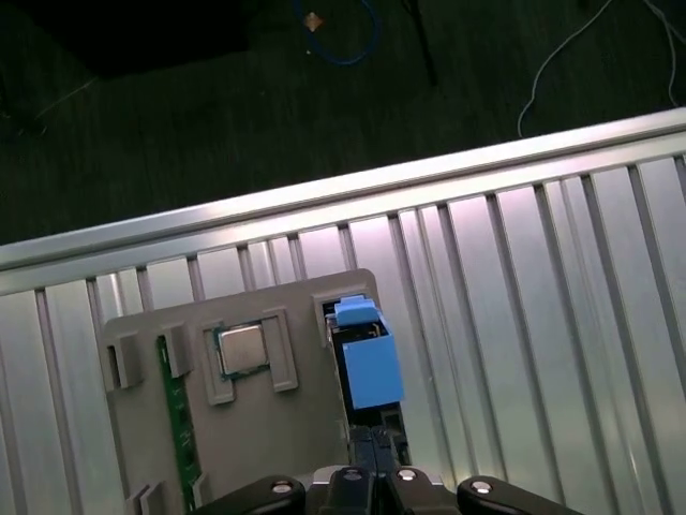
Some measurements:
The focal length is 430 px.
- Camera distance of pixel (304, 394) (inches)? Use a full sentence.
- Seen from the camera, pixel (304, 394) lies at a depth of 12.4 inches.
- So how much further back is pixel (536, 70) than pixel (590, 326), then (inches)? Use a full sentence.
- From the camera, pixel (536, 70) is more distant than pixel (590, 326) by 34.1 inches.
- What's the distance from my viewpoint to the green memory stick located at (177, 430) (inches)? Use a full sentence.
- The green memory stick located at (177, 430) appears at a camera distance of 11.4 inches.
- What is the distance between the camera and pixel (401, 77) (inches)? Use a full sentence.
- The estimated depth of pixel (401, 77) from the camera is 46.4 inches.
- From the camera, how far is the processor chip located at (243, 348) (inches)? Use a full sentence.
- The processor chip located at (243, 348) has a depth from the camera of 12.0 inches.
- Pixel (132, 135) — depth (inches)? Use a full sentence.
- The distance between the lens and pixel (132, 135) is 45.0 inches.
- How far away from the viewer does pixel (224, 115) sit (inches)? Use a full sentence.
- In camera coordinates, pixel (224, 115) has a depth of 45.4 inches.
